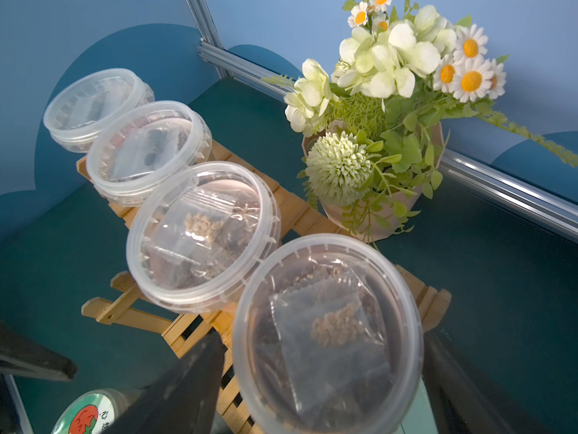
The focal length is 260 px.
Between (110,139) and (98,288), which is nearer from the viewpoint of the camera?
(110,139)

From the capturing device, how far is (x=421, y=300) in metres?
0.149

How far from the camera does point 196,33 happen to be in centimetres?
69.1

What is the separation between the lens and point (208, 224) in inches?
5.09

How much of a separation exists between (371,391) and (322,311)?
0.095ft

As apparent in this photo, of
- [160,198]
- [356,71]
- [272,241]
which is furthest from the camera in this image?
[356,71]

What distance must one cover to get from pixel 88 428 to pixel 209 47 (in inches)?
29.60

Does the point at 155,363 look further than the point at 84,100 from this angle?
Yes

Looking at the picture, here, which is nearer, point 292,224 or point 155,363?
point 292,224

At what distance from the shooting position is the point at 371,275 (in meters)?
0.099

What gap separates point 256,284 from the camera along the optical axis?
107 millimetres

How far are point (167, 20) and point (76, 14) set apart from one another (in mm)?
177

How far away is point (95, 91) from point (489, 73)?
0.897ft

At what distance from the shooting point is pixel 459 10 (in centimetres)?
28.9

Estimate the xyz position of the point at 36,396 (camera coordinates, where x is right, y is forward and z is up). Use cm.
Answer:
(-39.0, 46.1, -26.2)

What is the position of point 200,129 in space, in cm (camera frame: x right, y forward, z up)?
(-5.4, 16.4, 5.1)

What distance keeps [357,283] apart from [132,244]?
0.339 feet

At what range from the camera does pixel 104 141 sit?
17.1cm

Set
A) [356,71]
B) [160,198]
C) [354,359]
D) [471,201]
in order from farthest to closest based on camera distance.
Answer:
1. [471,201]
2. [356,71]
3. [160,198]
4. [354,359]

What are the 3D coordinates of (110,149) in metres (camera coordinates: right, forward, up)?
(-0.109, 0.170, 0.039)

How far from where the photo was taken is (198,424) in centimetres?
8.9

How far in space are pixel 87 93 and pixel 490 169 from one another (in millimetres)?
516

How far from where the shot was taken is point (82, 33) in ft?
1.829
